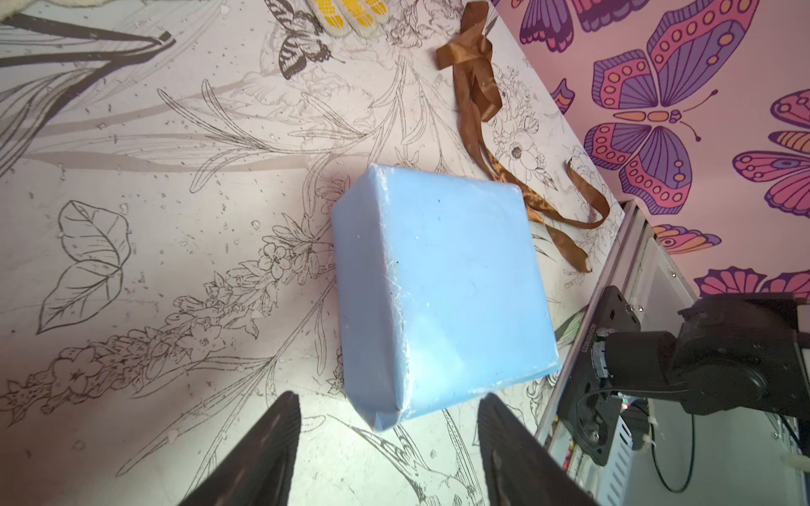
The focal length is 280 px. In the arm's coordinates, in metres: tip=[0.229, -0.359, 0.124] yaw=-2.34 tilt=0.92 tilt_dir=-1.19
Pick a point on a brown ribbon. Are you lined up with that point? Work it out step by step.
Brown ribbon: at (463, 110)
Spot straight below the gripper: (312, 384)
Gap right in the picture ≈ 0.146 m
Gap up in the picture ≈ 0.268 m
Picture right, in the arm's axes = (cos(yaw), sin(yaw)) = (cos(-2.34), sin(-2.34)) = (-0.696, -0.718)
Picture up, in the arm's axes = (-sin(yaw), cos(yaw)) = (0.718, -0.696)
Move = gap right × picture right + gap up × picture up = 0.146 × (-0.696, -0.718) + 0.268 × (0.718, -0.696) = (0.091, -0.291) m
Target = tip + move = (0.229, -0.359) + (0.091, -0.291) = (0.320, -0.650) m
Distance to move = √(0.091² + (-0.291)²) = 0.305 m
Lined up (within 0.02 m)? 0.305 ≥ 0.02, so no
